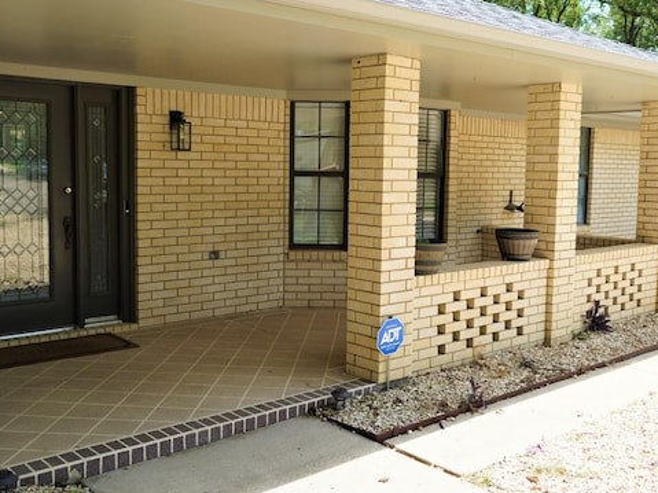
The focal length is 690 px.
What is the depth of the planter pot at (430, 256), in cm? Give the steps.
Edge pixels: (430, 242), (430, 274)
Actual size ≈ 26.1 cm
Size in pixels = 274 − 242 = 32 px
Distance from the camera = focal length × actual size ÷ size in pixels = 690 × 26.1 ÷ 32 = 562.8 cm
